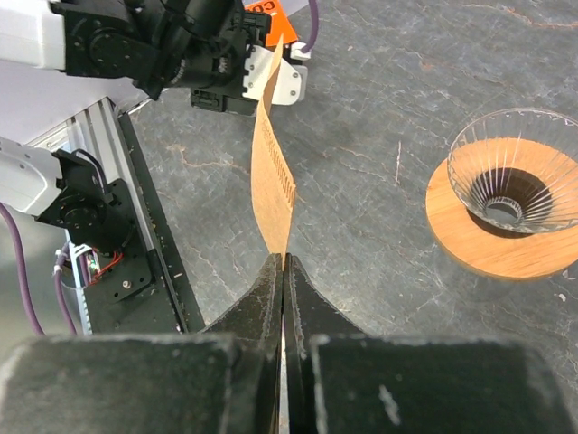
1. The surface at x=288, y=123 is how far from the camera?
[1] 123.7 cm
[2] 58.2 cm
[2] 58.2 cm
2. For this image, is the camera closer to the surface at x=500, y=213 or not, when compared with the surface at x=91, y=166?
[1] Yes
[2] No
[1] Yes
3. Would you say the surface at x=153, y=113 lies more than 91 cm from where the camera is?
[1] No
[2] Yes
[1] No
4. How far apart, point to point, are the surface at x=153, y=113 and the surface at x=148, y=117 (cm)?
1.1 cm
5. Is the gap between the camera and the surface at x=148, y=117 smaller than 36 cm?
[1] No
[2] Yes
[1] No
